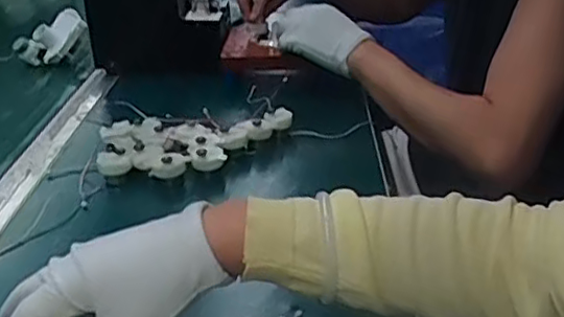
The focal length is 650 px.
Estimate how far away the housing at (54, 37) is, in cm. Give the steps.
Opposite edges: (22, 60), (84, 21)
Actual size ≈ 10.9 cm
Size in the image = √((84 - 22)² + (60 - 21)²) = 73 px
Depth = focal length × actual size / size in the image = 650 × 10.9 / 73 = 97.1 cm
